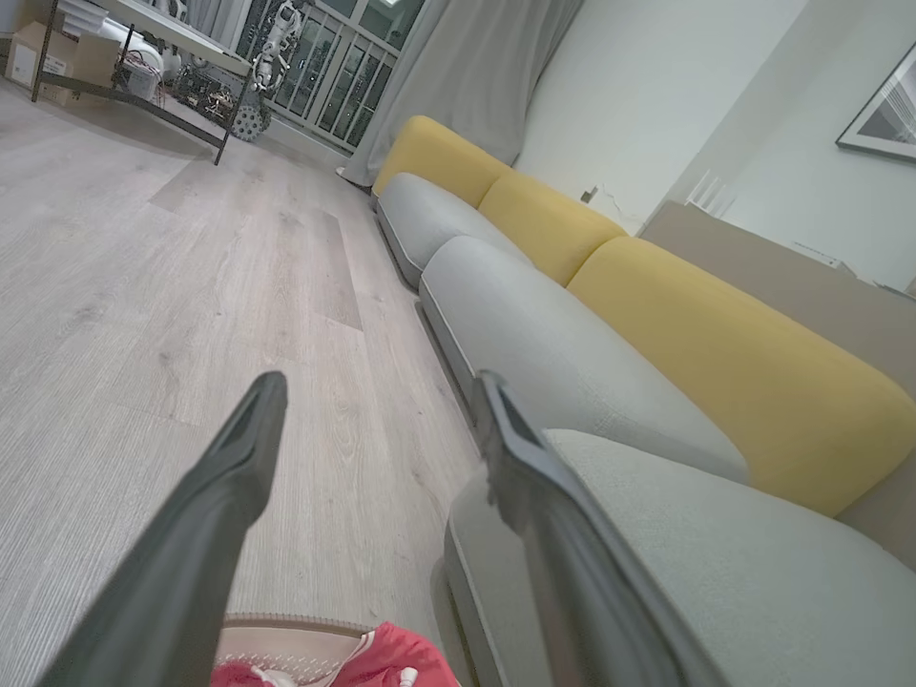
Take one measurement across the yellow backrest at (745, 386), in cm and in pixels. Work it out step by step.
Physical size ≈ 113.0 cm
Edges: (569, 282), (890, 472)
Size in pixels = √((890 - 569)² + (472 - 282)²) = 373 px
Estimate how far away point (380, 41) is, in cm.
340.0
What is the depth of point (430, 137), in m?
2.76
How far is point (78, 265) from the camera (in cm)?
100.7
